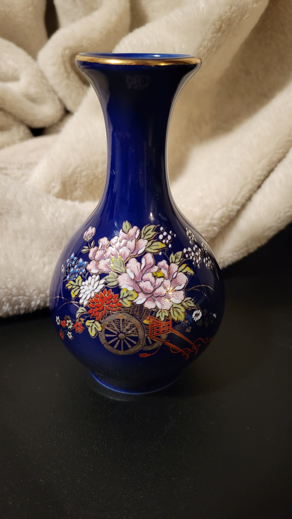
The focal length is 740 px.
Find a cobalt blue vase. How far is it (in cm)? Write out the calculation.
Position in the image: (135, 242)
Endpoints: (135, 393), (138, 55)
Apparent size = sqrt((138 - 135)**2 + (393 - 55)**2) = 338 px
Actual size ~ 17.8 cm
Distance = focal length * actual size / apparent size = 740 * 17.8 / 338 = 39.0 cm
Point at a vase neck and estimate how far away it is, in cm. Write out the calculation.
Position in the image: (136, 132)
Endpoints: (136, 209), (139, 66)
Apparent size = sqrt((139 - 136)**2 + (209 - 66)**2) = 143 px
Actual size ~ 7.4 cm
Distance = focal length * actual size / apparent size = 740 * 7.4 / 143 = 38.3 cm
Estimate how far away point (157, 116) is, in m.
0.379
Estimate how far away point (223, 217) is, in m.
0.557
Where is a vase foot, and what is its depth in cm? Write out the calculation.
Position in the image: (138, 390)
Endpoints: (96, 381), (174, 381)
Apparent size = 174 - 96 = 78 px
Actual size ~ 4.6 cm
Distance = focal length * actual size / apparent size = 740 * 4.6 / 78 = 43.6 cm
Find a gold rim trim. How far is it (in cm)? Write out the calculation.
Position in the image: (140, 60)
Endpoints: (75, 59), (201, 62)
Apparent size = sqrt((201 - 75)**2 + (62 - 59)**2) = 126 px
Actual size ~ 6.0 cm
Distance = focal length * actual size / apparent size = 740 * 6.0 / 126 = 35.2 cm
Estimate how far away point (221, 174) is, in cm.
56.2
